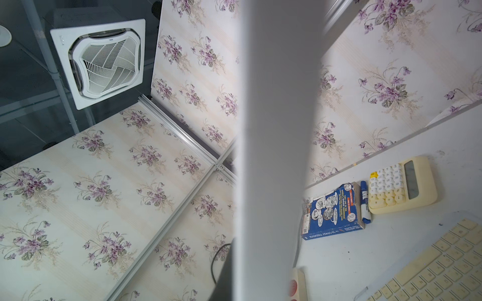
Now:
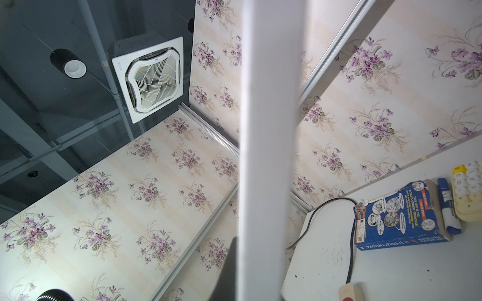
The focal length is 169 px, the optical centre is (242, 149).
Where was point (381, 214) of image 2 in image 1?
[321, 209]
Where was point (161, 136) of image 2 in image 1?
[117, 130]
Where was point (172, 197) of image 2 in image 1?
[128, 197]
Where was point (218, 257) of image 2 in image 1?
[178, 256]
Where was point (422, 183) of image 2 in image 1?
[350, 184]
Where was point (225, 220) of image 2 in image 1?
[186, 218]
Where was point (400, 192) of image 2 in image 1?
[335, 191]
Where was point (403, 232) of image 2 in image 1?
[335, 223]
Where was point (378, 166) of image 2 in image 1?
[323, 169]
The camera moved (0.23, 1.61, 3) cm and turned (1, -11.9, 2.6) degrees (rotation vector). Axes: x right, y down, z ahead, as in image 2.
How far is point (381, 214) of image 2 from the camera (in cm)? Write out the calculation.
Match in image 1: (321, 209)
Lens distortion: small
Without the rotation = (321, 209) rotated by (-1, 11.9, -2.6) degrees = (373, 216)
Shift in x = 373 − 381 = -8 px, too small to triangulate
Depth by eye ≈ 45.1 cm
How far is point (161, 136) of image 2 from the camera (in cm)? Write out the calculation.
Match in image 1: (117, 130)
Lens distortion: small
Without the rotation = (117, 130) rotated by (-1, 11.9, -2.6) degrees = (164, 139)
Shift in x = 164 − 161 = 3 px, too small to triangulate
Depth by eye ≈ 91.7 cm
